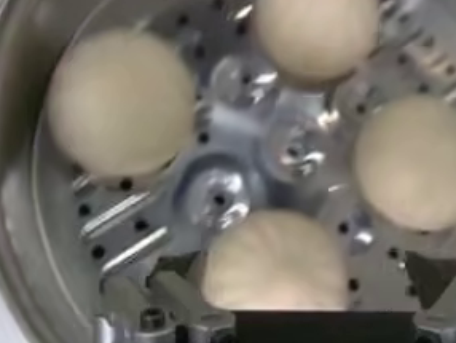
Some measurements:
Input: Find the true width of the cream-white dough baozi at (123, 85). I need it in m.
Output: 0.068
